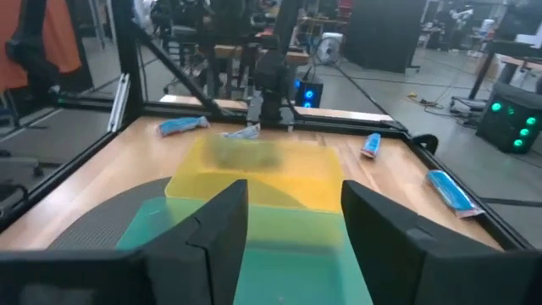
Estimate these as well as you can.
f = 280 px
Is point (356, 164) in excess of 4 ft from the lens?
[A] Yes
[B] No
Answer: B
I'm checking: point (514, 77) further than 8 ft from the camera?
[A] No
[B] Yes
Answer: B
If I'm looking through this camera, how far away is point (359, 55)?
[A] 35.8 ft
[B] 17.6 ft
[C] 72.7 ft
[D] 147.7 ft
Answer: B
